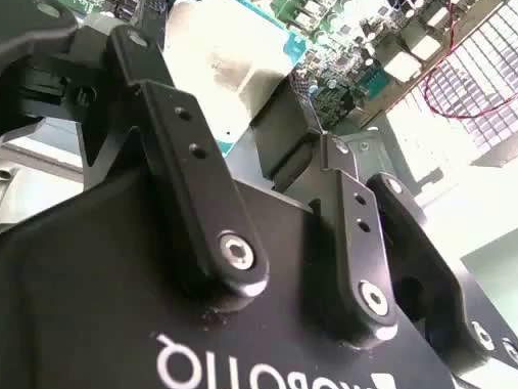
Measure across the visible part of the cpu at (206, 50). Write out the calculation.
Actual span ≈ 5.0 cm
Opposite edges: (167, 20), (268, 96)
Apparent span = √((268 - 167)² + (96 - 20)²) = 126 px
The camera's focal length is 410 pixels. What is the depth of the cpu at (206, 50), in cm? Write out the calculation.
Depth = focal length · actual span / apparent span = 410 · 5.0 / 126 = 16.3 cm
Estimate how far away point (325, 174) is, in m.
0.118
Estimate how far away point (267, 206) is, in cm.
9.8
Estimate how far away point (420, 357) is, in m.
0.087
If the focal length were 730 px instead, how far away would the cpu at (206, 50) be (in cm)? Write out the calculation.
Depth = focal length · actual span / apparent span = 730 · 5.0 / 126 = 29.0 cm
